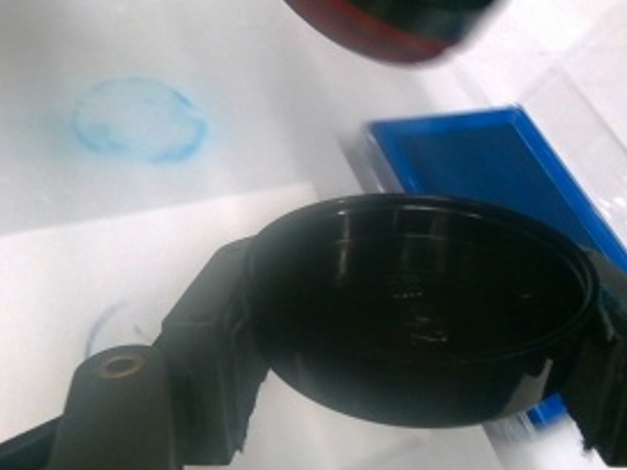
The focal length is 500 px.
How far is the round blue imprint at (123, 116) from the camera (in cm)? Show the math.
Physical span ≈ 4.8 cm
Edges: (77, 108), (204, 130)
Span in pixels = sqrt((204 - 77)^2 + (130 - 108)^2) = 129 px
Depth = focal length * physical span / span in pixels = 500 * 4.8 / 129 = 18.6 cm
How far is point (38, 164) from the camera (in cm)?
17.4
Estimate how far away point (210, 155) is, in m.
0.196
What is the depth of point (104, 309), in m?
0.154
